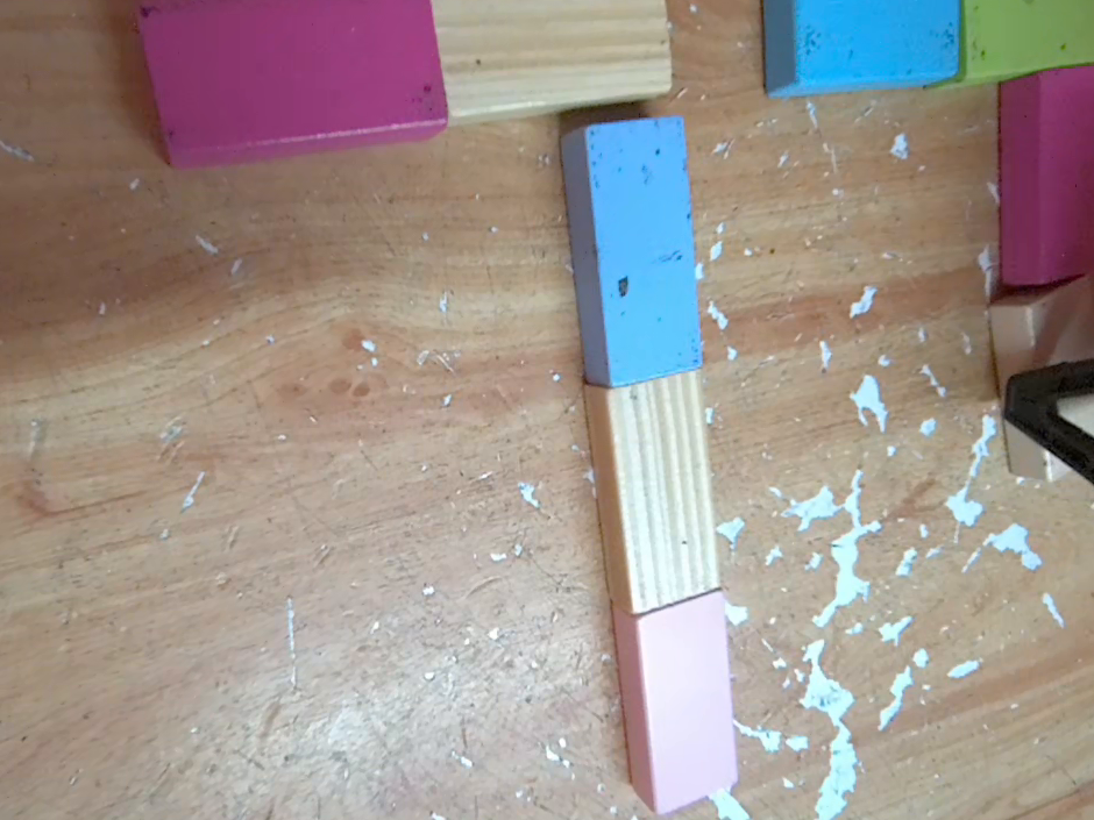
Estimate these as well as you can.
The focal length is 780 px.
How wide is the pale pink block at x=677, y=705 where the fingers would close on it? Use a full sentence.
The true width of the pale pink block at x=677, y=705 is 3.2 cm.
Compare the depth of the pale pink block at x=677, y=705 and the plain wood block at x=553, y=31; which is closer to the camera? Use a full sentence.
Looking at the pale pink block at x=677, y=705 and the plain wood block at x=553, y=31, what sits nearer the lens is the plain wood block.
the dusty blue block at x=631, y=220 how wide
Use a full sentence.
The estimated width of the dusty blue block at x=631, y=220 is 3.1 cm.
